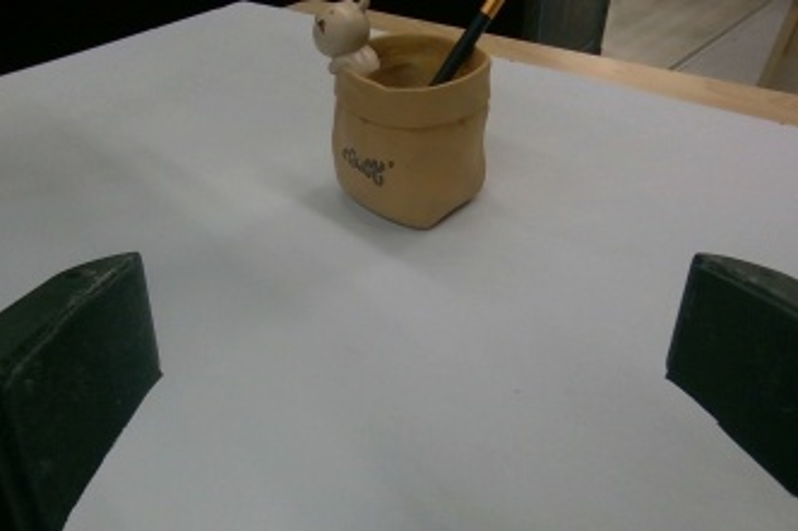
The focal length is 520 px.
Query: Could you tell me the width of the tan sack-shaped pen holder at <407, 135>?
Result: ~7.4cm.
